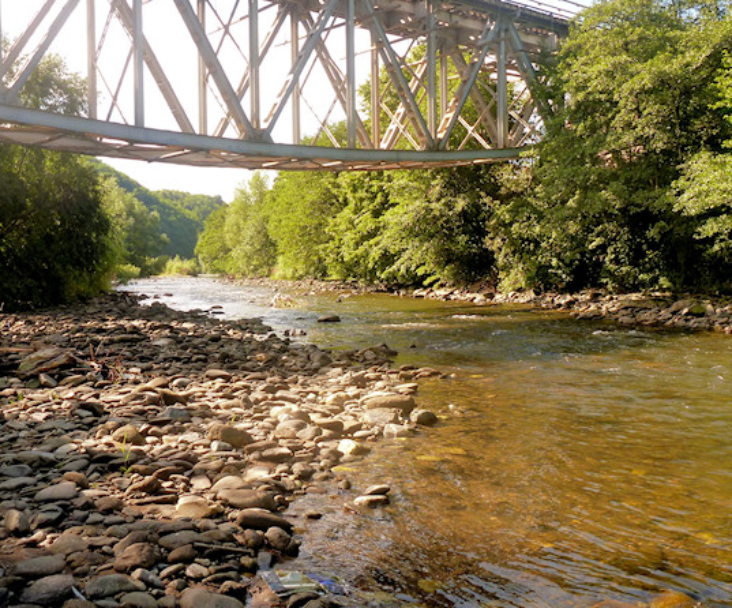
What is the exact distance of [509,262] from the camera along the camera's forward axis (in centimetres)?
3145

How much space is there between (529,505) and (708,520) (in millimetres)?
1508

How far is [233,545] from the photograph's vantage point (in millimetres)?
4617

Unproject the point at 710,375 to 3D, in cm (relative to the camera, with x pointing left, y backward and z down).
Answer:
(-662, -1158, 138)

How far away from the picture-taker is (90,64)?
51.9 ft

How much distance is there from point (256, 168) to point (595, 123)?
1371 cm

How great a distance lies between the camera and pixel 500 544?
15.9ft

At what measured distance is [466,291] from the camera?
3383 centimetres

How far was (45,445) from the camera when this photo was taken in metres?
6.61

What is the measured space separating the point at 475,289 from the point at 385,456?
27.4 meters

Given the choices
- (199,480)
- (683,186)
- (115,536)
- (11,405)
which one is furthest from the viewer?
(683,186)

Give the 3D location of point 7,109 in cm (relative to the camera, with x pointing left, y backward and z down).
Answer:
(806, -1394, -437)

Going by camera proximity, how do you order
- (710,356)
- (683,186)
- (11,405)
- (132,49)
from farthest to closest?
(683,186)
(132,49)
(710,356)
(11,405)

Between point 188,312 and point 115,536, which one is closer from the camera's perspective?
point 115,536

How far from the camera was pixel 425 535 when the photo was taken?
5.06 m

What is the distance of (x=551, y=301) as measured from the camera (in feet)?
89.4

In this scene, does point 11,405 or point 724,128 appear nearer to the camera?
point 11,405

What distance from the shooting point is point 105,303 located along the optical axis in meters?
27.8

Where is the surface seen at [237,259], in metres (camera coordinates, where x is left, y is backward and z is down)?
(16.53, -79.43, -5.72)

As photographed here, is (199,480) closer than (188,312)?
Yes

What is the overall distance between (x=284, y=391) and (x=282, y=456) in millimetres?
3125

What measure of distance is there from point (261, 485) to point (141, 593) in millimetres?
2111

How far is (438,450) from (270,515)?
282cm
